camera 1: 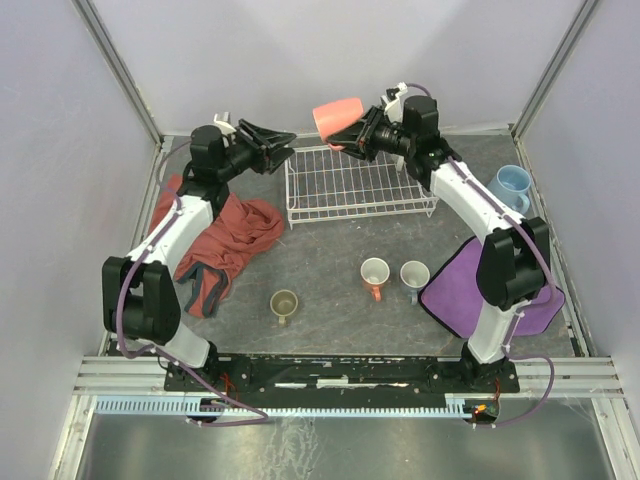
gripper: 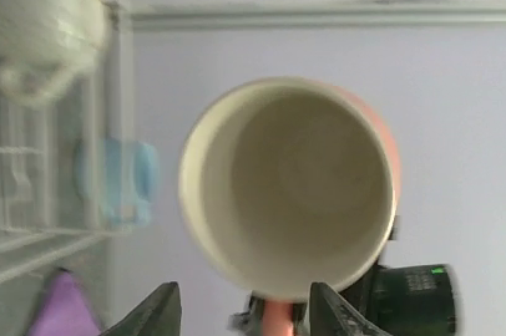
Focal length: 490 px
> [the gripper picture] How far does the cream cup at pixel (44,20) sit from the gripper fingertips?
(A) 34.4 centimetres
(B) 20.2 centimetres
A
